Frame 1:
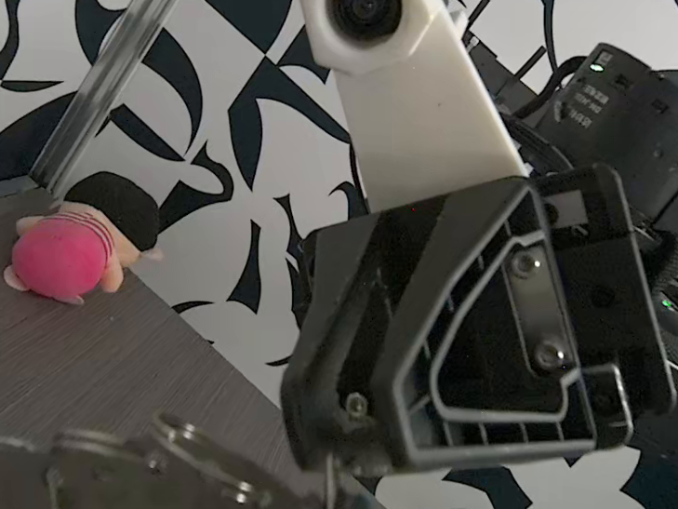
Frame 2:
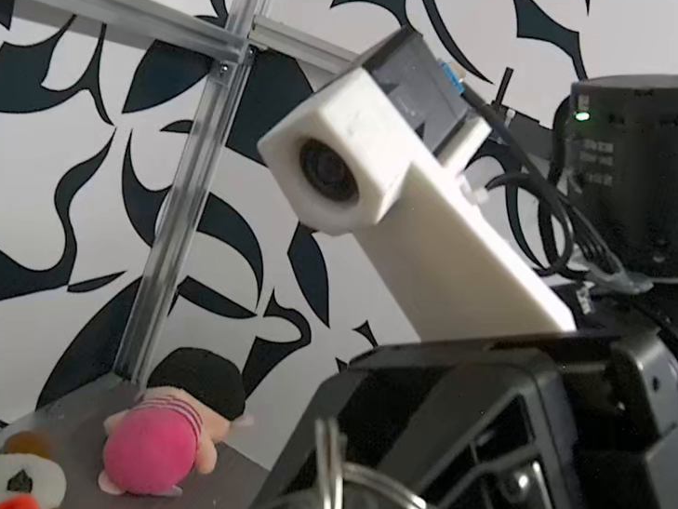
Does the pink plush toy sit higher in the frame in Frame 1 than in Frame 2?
yes

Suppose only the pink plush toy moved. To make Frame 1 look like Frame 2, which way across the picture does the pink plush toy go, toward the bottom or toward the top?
toward the bottom

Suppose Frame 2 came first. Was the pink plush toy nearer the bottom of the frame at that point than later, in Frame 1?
yes

